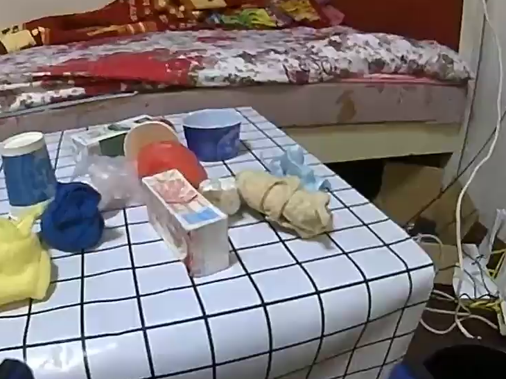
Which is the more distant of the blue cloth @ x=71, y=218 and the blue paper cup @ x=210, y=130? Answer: The blue paper cup.
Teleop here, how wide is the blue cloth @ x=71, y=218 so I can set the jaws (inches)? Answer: 2.2 inches.
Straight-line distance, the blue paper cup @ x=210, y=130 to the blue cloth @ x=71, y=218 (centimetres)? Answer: 23.1 centimetres.
